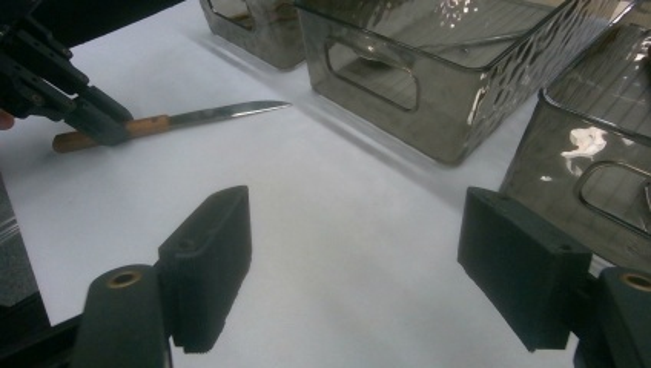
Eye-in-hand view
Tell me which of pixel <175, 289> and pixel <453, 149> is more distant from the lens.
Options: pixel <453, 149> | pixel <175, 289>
pixel <453, 149>
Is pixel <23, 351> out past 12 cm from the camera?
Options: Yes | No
No
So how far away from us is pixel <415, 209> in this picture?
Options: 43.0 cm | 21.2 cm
21.2 cm
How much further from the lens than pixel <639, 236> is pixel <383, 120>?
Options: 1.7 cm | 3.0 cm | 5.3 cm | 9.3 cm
9.3 cm
